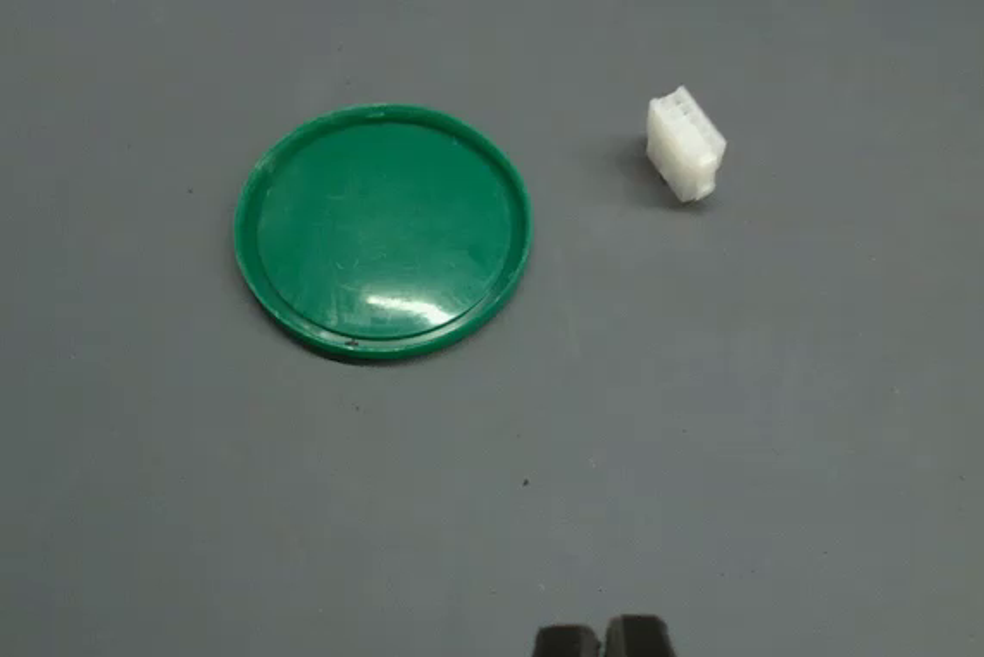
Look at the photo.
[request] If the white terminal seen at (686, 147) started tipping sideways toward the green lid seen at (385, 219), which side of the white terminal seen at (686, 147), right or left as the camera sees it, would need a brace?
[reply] left
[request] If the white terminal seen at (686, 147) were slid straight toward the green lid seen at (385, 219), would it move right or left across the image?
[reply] left
